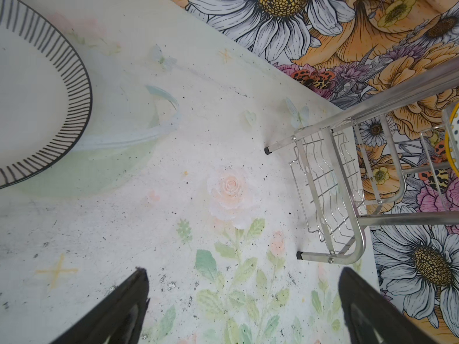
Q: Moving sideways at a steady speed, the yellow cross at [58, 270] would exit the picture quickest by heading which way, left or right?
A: left
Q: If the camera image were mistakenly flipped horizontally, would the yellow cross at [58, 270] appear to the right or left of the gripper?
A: right
